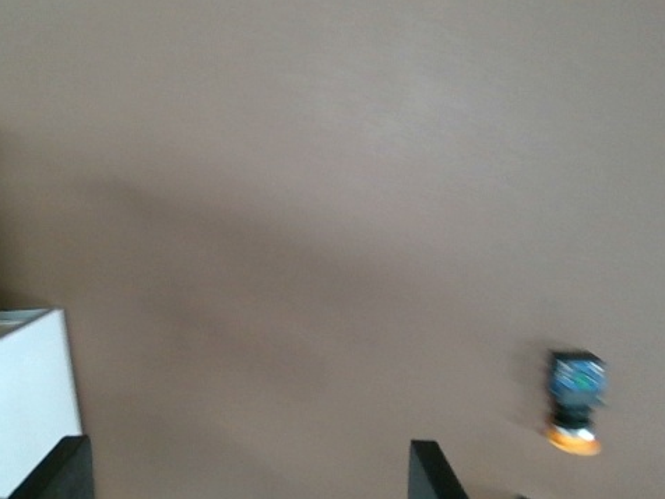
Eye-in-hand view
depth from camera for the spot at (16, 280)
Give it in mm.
It's about 479 millimetres away.

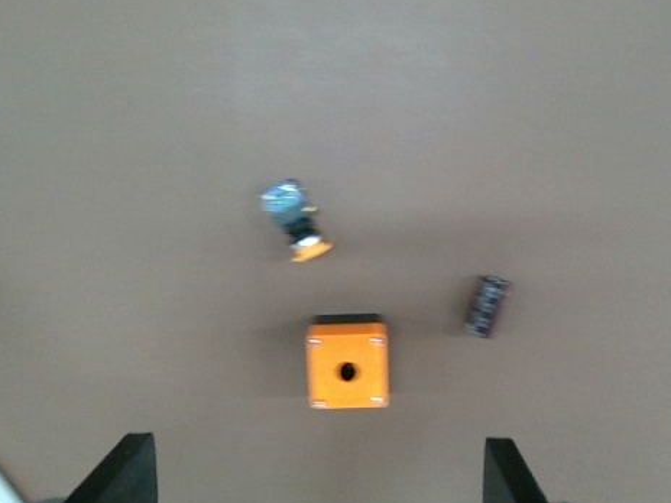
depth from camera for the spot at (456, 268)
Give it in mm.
It's about 585 millimetres away.

